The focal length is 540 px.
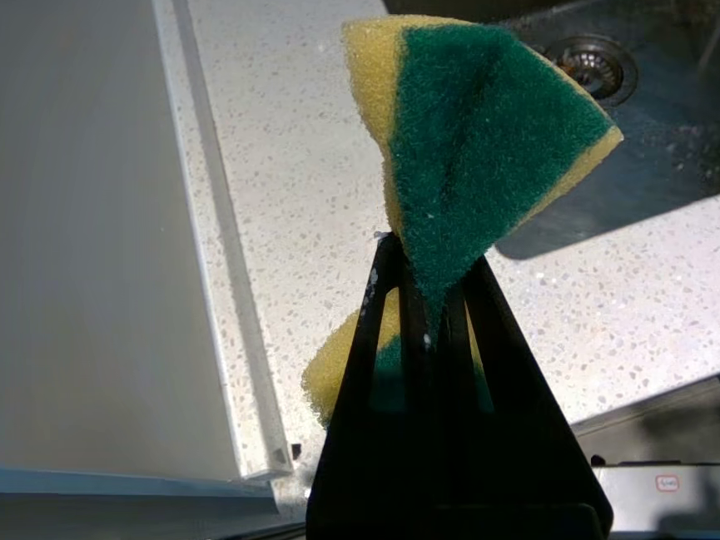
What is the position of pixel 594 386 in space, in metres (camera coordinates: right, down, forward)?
(0.132, 0.066, 0.300)

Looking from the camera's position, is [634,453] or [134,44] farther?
[634,453]

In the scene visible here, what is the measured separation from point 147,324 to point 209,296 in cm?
8.5

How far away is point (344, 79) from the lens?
0.41 m

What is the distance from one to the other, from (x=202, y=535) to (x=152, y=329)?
0.474ft

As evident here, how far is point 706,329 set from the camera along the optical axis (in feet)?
1.00

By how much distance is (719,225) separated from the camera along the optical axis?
32.8 cm

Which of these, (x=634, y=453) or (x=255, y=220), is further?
(x=634, y=453)

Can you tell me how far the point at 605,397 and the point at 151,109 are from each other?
1.004ft

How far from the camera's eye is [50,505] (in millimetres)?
170

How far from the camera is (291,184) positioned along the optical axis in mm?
379

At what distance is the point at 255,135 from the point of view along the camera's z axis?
0.40 meters

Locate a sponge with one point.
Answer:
[478,136]

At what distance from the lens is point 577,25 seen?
0.67 metres

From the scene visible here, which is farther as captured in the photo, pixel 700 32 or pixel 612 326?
pixel 700 32

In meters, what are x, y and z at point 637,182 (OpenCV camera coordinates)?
(0.305, -0.096, 0.582)

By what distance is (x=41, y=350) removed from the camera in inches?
5.94

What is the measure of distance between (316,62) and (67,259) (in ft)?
0.96
